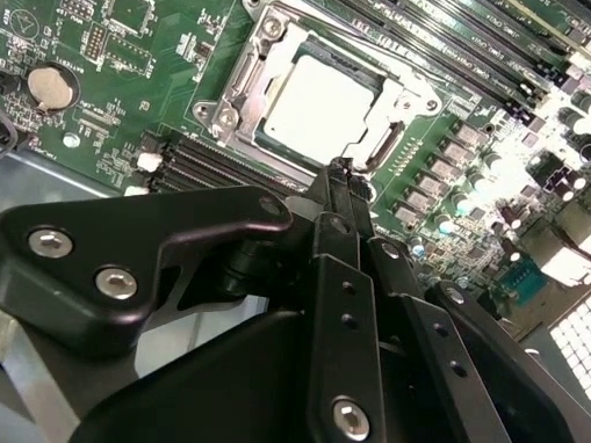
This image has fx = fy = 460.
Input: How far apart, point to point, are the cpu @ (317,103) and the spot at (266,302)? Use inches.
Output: 4.8 in
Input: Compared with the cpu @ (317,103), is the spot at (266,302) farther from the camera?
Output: no
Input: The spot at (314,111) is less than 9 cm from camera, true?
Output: no
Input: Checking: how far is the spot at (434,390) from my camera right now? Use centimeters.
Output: 7.7 cm
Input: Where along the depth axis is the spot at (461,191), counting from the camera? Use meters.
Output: 0.240 m
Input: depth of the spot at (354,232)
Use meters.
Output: 0.122 m
